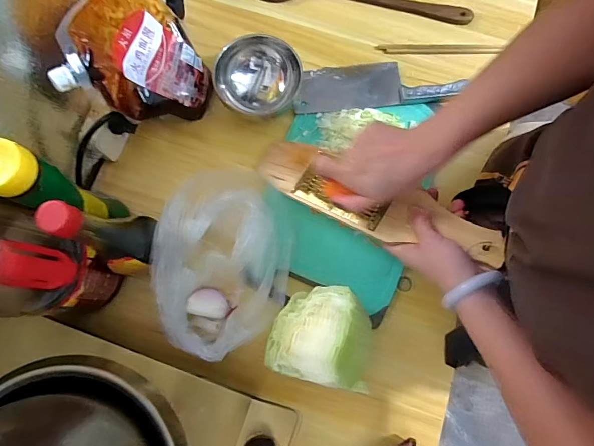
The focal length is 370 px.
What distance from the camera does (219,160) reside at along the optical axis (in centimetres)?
58.9

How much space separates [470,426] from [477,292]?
41.13 inches

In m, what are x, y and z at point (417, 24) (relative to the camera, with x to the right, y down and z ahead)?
(0.211, -0.345, 0.638)

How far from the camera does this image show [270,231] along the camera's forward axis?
1.733ft

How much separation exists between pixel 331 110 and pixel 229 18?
0.251 metres

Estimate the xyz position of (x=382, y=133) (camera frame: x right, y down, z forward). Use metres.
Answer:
(0.096, -0.099, 0.407)

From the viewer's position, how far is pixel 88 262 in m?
0.437

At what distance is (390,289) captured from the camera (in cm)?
54.3

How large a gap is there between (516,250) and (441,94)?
0.376 metres

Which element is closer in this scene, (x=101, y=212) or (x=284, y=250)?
(x=101, y=212)

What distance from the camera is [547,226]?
260mm

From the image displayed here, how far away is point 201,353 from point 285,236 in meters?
0.194

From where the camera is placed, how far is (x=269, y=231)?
1.733 feet

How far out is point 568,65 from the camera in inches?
12.73

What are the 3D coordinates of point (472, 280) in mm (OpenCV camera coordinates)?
(179, 59, 374)

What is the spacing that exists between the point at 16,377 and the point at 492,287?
1.745 ft

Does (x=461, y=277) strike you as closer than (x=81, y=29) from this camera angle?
Yes

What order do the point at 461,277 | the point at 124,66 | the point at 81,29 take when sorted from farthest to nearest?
1. the point at 124,66
2. the point at 81,29
3. the point at 461,277

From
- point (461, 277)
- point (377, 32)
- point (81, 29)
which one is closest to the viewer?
point (461, 277)

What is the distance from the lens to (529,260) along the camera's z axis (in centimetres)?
27.4

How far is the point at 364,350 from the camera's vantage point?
0.450 meters

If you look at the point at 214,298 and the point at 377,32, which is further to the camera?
the point at 377,32

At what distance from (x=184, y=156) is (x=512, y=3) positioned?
2.101 feet
